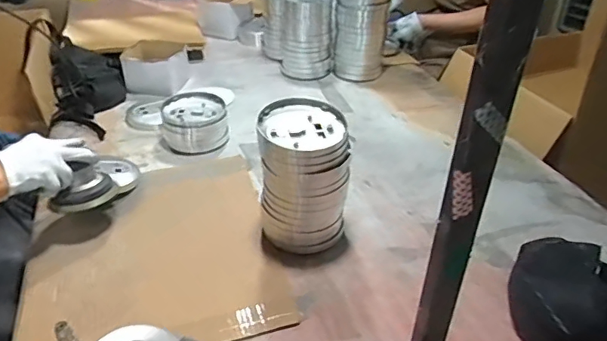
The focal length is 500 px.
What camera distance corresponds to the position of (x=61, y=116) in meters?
1.147

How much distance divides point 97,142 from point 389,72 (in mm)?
729

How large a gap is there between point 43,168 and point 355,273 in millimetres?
487

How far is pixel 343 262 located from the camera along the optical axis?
78.9 centimetres

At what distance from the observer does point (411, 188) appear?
3.106 feet

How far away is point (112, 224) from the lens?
85.6 cm

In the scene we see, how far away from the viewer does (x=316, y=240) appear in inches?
31.15

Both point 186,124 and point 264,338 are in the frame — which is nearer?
point 264,338

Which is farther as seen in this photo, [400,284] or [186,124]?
[186,124]

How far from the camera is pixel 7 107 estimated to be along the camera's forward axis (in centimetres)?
155.9

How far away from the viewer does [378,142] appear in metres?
1.036

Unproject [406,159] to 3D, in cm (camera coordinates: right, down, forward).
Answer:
(20.6, -2.2, 100.0)

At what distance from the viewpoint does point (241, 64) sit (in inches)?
53.91

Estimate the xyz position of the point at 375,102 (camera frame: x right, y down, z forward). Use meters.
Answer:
(0.170, -0.161, 1.182)

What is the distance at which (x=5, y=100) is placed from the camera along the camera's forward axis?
5.082 feet

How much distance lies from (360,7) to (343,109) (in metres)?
0.262

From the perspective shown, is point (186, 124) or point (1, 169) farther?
point (186, 124)

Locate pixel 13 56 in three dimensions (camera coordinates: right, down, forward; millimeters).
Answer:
(-868, -342, 1496)

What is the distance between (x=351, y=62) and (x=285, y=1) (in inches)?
8.88

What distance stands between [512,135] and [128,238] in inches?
33.68

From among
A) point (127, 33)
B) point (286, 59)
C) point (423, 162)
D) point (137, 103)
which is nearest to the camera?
point (423, 162)

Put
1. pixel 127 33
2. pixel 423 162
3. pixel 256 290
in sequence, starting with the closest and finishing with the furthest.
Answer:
pixel 256 290 → pixel 423 162 → pixel 127 33

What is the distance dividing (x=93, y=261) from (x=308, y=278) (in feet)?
1.112
